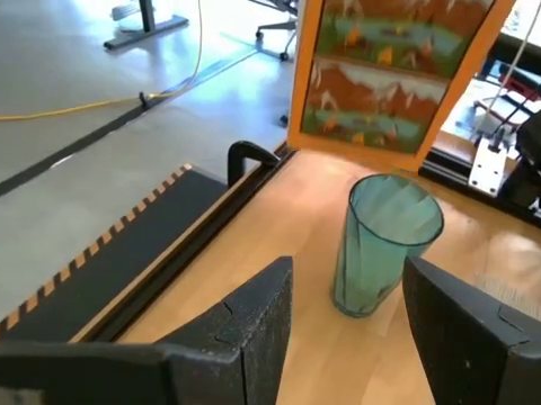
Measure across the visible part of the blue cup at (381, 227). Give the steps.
True size ~ 14.2 cm
Edge pixels: (333, 286), (416, 186)
Size in the image = sqrt((416 - 333)**2 + (286 - 186)**2) = 130 px
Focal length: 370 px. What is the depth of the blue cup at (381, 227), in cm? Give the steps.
Distance = focal length * true size / size in the image = 370 * 14.2 / 130 = 40.4 cm
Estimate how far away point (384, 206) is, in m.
0.386
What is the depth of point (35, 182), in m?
1.554
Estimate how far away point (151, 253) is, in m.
1.377
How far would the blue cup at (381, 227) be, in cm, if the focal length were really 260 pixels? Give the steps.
Distance = focal length * true size / size in the image = 260 * 14.2 / 130 = 28.4 cm
